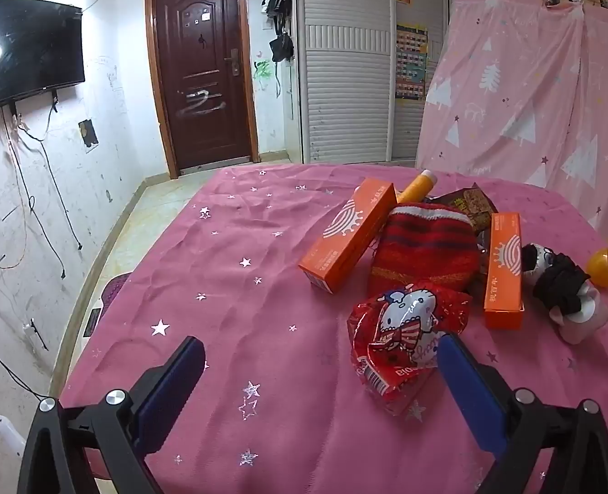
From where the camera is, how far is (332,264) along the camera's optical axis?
0.586 feet

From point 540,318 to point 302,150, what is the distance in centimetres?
210.9

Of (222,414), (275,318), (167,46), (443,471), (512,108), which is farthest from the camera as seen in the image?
(167,46)

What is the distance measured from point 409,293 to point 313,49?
205.5 cm

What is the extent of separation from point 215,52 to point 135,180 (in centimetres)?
137.1

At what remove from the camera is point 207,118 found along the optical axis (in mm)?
2322

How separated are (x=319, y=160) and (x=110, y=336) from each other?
2167 mm

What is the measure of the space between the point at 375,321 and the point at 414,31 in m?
2.512

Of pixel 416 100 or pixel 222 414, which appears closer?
pixel 222 414

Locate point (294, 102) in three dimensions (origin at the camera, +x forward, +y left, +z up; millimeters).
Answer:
(1945, 86, 1109)

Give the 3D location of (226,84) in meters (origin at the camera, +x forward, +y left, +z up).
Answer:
(2.182, 0.722, 1.480)

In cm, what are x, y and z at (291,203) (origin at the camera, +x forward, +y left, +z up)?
(30.2, 1.4, 4.8)

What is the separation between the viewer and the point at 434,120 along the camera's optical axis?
148.2 centimetres

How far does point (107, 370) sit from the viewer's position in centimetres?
14.0

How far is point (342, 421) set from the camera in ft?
0.389

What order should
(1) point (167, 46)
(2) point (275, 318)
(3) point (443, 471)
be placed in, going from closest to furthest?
(3) point (443, 471) < (2) point (275, 318) < (1) point (167, 46)

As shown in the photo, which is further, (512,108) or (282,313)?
(512,108)

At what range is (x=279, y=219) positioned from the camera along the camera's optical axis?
276 mm

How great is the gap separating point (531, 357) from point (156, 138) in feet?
9.425

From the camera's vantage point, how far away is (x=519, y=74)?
2.774 ft

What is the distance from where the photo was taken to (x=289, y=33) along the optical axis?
1.563 m

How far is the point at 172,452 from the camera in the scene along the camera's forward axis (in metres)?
0.102

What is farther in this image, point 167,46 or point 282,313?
point 167,46
